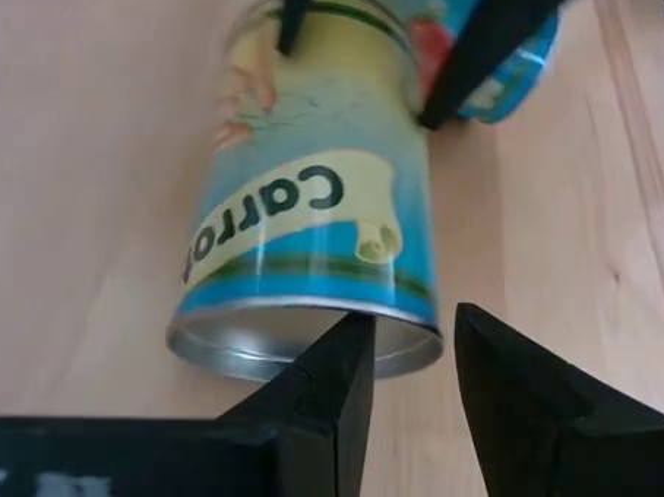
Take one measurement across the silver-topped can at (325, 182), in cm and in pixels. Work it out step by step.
Real span ≈ 5.6 cm
Edges: (207, 186), (428, 180)
Apparent span = sqrt((428 - 207)^2 + (186 - 180)^2) = 221 px
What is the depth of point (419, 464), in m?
0.15
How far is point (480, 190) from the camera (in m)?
0.22
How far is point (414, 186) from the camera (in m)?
0.12
